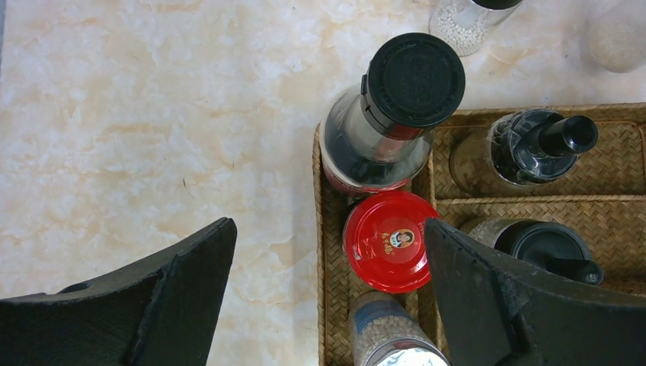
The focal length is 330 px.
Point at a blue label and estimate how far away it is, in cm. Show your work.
Position in the image: (382, 308)
Endpoints: (354, 320), (401, 308)
Size in the image = √((401 - 354)² + (320 - 308)²) = 49 px
Actual size ≈ 4.1 cm
Depth = focal length × actual size / size in the image = 330 × 4.1 / 49 = 27.6 cm
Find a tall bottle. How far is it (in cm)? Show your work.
Position in the image: (519, 155)
Endpoints: (514, 114), (533, 185)
Size in the image = √((533 - 514)² + (185 - 114)²) = 73 px
Actual size ≈ 5.6 cm
Depth = focal length × actual size / size in the image = 330 × 5.6 / 73 = 25.3 cm
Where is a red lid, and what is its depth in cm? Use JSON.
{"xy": [384, 248], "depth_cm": 21.1}
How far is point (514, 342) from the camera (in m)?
0.077
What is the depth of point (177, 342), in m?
0.092
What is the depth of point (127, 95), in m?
0.362
